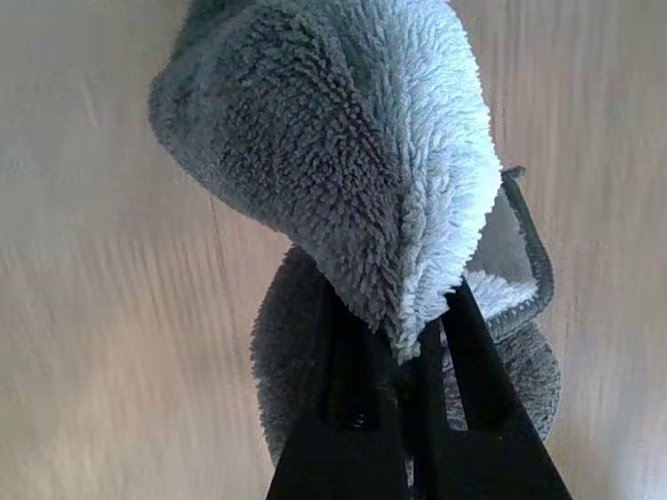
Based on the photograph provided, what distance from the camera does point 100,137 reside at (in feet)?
0.853

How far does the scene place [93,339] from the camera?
30.5cm

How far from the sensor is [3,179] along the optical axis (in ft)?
0.858

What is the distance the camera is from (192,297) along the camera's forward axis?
0.995ft

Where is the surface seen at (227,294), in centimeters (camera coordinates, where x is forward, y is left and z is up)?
(30.6, 5.6, -2.4)

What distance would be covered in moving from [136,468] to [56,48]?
244 millimetres

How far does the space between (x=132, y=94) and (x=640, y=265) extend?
29.5 cm

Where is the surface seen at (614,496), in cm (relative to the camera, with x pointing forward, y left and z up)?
(44.2, -22.5, -19.7)

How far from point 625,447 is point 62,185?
41.4 cm

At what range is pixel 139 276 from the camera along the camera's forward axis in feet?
0.962

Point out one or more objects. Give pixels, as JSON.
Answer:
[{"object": "cloth", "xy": [349, 133]}]

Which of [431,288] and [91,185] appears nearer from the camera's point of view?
[431,288]

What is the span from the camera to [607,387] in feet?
1.259

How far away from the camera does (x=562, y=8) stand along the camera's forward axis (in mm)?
266

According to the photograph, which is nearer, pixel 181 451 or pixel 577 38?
pixel 577 38

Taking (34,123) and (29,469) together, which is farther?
(29,469)

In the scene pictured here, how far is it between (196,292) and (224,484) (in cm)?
14.7

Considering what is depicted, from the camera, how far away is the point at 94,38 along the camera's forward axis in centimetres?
24.2
